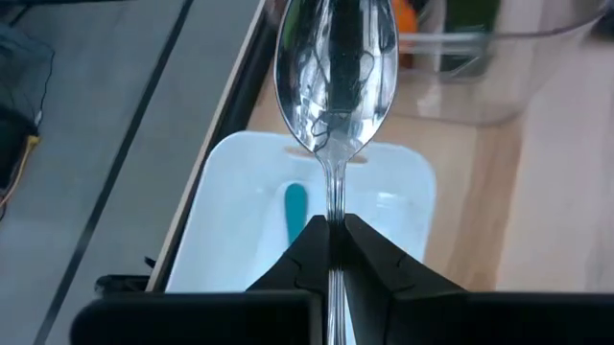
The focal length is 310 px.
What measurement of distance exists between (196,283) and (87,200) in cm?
186.7

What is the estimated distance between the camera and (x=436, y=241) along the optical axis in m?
0.214

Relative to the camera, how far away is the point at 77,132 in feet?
6.190

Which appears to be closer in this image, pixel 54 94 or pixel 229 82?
pixel 229 82

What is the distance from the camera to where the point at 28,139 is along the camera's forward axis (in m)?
1.980

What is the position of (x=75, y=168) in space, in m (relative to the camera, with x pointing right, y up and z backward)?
(-1.362, 0.043, -1.793)

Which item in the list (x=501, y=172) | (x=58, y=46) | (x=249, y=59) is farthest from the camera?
(x=58, y=46)

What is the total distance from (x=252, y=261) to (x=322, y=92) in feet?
0.605

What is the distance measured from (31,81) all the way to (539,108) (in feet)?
9.958

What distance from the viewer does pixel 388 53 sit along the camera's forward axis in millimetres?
97

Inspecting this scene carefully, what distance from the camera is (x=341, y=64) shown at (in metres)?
0.097

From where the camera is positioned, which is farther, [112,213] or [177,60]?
[177,60]

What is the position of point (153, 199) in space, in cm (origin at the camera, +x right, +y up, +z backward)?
(-76.0, -11.8, -150.8)

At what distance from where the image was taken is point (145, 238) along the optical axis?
57.27 inches

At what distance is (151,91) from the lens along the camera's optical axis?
1753 millimetres

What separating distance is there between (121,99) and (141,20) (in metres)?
0.585

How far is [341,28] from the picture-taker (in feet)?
0.312
